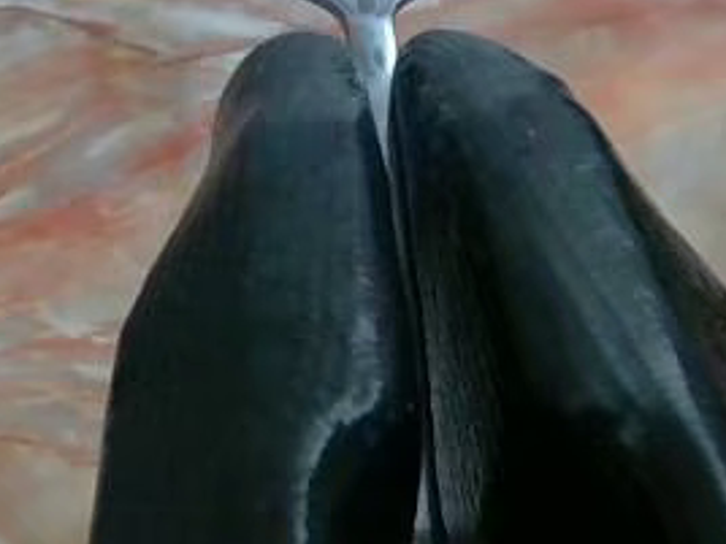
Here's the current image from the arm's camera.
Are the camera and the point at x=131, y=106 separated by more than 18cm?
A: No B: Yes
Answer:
B
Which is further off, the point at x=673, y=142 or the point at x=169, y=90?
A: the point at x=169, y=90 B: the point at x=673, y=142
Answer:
A
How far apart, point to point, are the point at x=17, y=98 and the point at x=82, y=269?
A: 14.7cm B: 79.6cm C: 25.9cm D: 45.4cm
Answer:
A
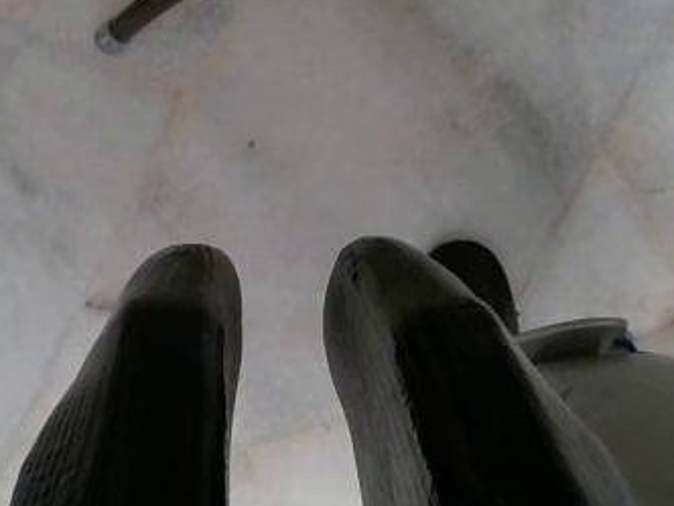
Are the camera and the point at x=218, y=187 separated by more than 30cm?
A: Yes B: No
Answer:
A
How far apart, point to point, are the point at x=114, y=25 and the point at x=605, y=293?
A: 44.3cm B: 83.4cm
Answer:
A
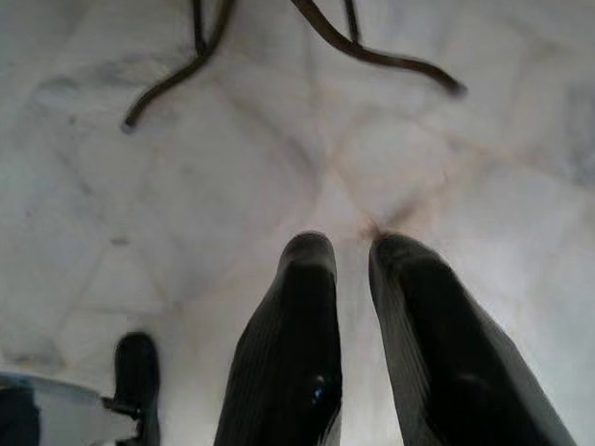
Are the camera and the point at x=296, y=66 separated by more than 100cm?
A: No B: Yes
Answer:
A
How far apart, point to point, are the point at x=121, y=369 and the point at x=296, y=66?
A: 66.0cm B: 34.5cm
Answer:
A
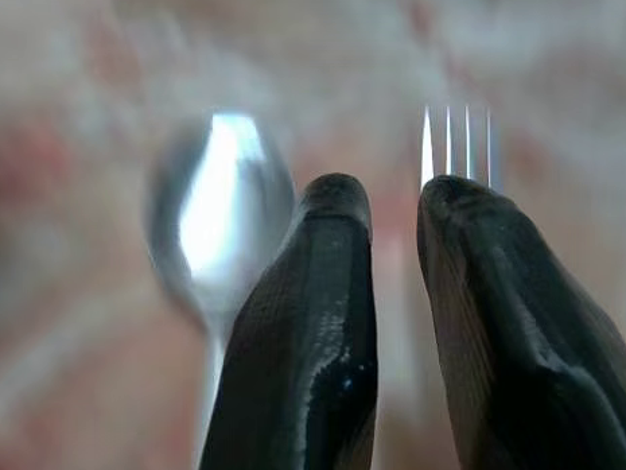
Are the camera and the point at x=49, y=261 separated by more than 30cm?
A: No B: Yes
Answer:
A
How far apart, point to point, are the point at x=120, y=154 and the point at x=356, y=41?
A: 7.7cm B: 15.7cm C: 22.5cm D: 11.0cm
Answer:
B
